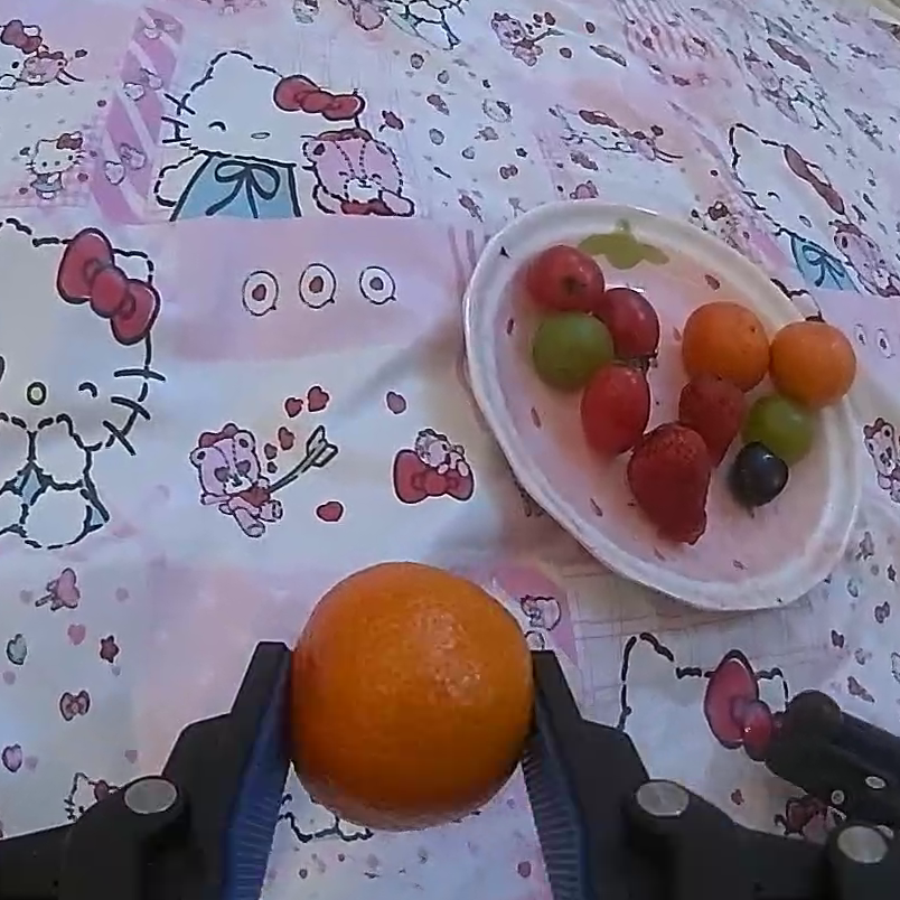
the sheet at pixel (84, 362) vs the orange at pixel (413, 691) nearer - the orange
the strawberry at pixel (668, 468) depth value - 241 mm
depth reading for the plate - 252 mm
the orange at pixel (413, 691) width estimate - 38 mm
